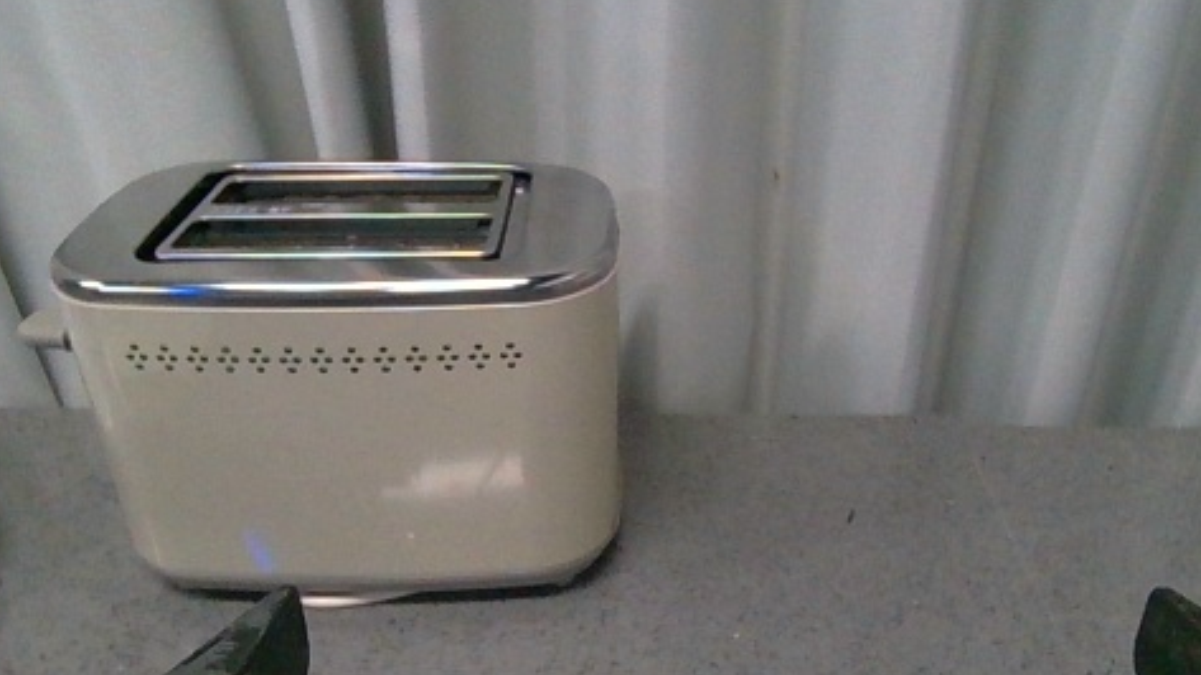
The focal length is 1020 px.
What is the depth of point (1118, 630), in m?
0.493
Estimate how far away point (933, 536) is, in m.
0.559
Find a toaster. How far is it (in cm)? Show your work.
Pixel: (349, 364)
Endpoints: (85, 383), (615, 383)
Apparent size = 615 - 85 = 530 px
Actual size ≈ 23.7 cm
Depth = focal length * actual size / apparent size = 1020 * 23.7 / 530 = 45.6 cm
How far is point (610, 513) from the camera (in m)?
0.517
